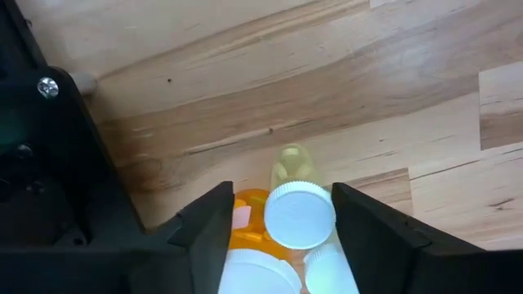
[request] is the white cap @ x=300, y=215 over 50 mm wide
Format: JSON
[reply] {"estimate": false}
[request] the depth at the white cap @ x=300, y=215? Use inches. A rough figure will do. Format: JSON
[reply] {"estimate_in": 4}
